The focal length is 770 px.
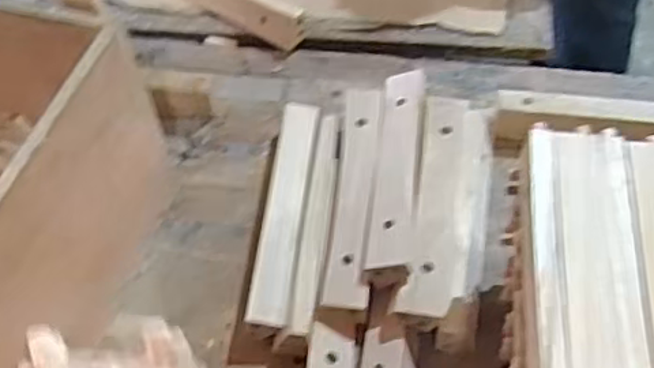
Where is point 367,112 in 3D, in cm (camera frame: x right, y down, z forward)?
(4.1, -7.3, 78.8)

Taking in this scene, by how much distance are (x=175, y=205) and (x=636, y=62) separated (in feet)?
4.881

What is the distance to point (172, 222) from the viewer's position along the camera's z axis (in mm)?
788

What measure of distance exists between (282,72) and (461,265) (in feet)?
1.101

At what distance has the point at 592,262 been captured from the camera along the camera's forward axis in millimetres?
517

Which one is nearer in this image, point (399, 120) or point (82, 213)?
point (82, 213)

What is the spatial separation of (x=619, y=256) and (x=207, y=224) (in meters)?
0.418

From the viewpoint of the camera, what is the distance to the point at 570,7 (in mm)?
1187

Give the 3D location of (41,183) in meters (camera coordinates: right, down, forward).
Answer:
(-0.207, -0.001, 0.557)

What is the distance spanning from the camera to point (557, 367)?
476 mm

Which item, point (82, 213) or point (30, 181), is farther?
point (82, 213)

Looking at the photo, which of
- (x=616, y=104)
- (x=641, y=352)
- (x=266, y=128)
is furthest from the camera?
(x=266, y=128)

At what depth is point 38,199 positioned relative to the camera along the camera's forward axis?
56.0cm

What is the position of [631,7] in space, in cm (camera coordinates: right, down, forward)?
(50.7, -29.4, 127.8)

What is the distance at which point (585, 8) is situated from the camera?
1177 millimetres

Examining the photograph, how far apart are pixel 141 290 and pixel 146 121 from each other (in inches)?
6.50

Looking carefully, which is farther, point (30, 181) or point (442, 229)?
point (442, 229)

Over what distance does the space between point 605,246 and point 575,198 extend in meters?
0.039

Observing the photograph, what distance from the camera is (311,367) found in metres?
0.656

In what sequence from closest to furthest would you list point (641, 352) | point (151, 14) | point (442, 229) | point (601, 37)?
point (641, 352) → point (442, 229) → point (151, 14) → point (601, 37)

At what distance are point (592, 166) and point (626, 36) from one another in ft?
2.862

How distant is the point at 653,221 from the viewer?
53.1cm

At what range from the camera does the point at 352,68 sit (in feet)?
2.966
